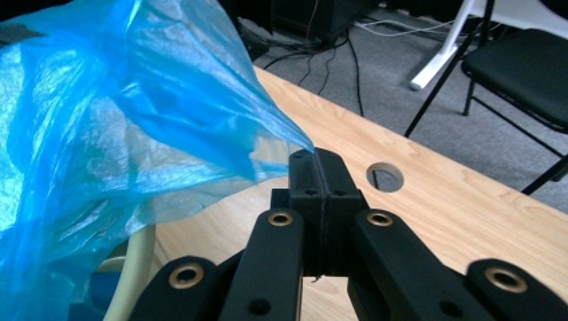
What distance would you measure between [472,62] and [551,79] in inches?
7.89

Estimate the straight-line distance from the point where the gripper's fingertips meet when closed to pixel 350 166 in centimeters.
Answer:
30.5

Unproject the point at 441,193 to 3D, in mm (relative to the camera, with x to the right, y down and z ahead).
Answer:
(206, 43, 378)

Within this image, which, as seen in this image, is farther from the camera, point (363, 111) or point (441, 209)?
point (363, 111)

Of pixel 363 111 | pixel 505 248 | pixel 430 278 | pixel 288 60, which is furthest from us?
pixel 288 60

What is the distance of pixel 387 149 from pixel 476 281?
0.392 metres

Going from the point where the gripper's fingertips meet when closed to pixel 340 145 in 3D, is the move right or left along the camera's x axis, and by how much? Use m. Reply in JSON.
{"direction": "right", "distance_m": 0.076}

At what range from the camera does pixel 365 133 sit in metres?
0.445

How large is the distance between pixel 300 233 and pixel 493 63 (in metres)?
1.049

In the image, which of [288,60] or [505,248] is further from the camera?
[288,60]

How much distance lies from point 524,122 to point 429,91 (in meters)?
0.422

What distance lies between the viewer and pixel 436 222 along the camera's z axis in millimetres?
352

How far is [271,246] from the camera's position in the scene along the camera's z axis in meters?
0.062

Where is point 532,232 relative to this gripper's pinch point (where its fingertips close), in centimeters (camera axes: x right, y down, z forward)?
(28.7, 7.9, 23.1)

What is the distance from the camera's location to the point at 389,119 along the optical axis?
1.336m

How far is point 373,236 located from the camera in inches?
2.57

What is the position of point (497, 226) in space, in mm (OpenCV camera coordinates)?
(258, 80, 348)

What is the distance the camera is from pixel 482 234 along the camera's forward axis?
1.123ft

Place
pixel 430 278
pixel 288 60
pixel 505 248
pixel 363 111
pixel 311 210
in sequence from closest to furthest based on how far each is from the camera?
pixel 430 278 < pixel 311 210 < pixel 505 248 < pixel 363 111 < pixel 288 60

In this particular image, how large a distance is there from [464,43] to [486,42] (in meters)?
0.095

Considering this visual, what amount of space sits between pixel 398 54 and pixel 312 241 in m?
1.838

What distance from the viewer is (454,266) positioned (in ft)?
1.046

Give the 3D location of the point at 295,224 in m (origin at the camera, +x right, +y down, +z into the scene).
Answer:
(0.003, 0.015, 0.070)

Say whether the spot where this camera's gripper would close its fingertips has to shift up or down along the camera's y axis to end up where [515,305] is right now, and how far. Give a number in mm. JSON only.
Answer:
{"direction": "down", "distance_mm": 17}

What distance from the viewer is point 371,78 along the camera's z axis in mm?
1533

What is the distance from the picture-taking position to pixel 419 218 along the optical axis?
356 millimetres

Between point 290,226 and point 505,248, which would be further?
point 505,248
